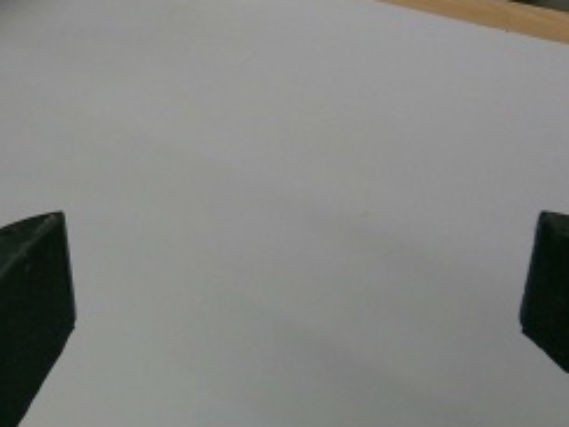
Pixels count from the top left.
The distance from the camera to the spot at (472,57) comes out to 35.8 cm.
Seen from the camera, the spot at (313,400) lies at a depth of 19.6 cm.
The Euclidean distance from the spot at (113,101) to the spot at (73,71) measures 5.5 cm.
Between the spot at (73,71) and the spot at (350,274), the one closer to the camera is the spot at (350,274).
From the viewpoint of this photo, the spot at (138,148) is 29.9 cm away.
